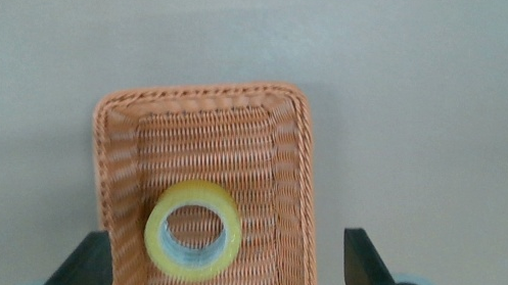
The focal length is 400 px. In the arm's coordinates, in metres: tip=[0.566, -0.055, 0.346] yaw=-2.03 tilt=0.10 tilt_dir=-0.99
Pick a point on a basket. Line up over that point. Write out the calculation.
Basket: at (238, 137)
Going straight down, the gripper lands at: (229, 132)
Offset right in the picture ≈ 0.012 m
Offset up in the picture ≈ -0.006 m
Picture right, in the arm's axes = (cos(yaw), sin(yaw)) = (cos(-2.03), sin(-2.03)) = (-0.443, -0.896)
Picture up, in the arm's axes = (-sin(yaw), cos(yaw)) = (0.896, -0.443)
Move = offset right * picture right + offset up * picture up = 0.012 * (-0.443, -0.896) + (-0.006) * (0.896, -0.443) = (-0.011, -0.008) m
New position = tip + move = (0.566, -0.055) + (-0.011, -0.008) = (0.555, -0.063) m
Distance to move = sqrt((-0.011)^2 + (-0.008)^2) = 0.014 m
Already lined up (within 0.02 m)? 0.014 < 0.02, so yes
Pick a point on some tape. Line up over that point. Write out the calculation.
Tape: at (186, 264)
Going straight down, the gripper lands at: (229, 132)
Offset right in the picture ≈ -0.053 m
Offset up in the picture ≈ -0.152 m
Picture right, in the arm's axes = (cos(yaw), sin(yaw)) = (cos(-2.03), sin(-2.03)) = (-0.443, -0.896)
Picture up, in the arm's axes = (-sin(yaw), cos(yaw)) = (0.896, -0.443)
Move = offset right * picture right + offset up * picture up = -0.053 * (-0.443, -0.896) + (-0.152) * (0.896, -0.443) = (-0.113, 0.115) m
New position = tip + move = (0.566, -0.055) + (-0.113, 0.115) = (0.453, 0.060) m
Distance to move = sqrt((-0.113)^2 + 0.115^2) = 0.161 m
Already lined up (within 0.02 m)? 0.161 >= 0.02, so no
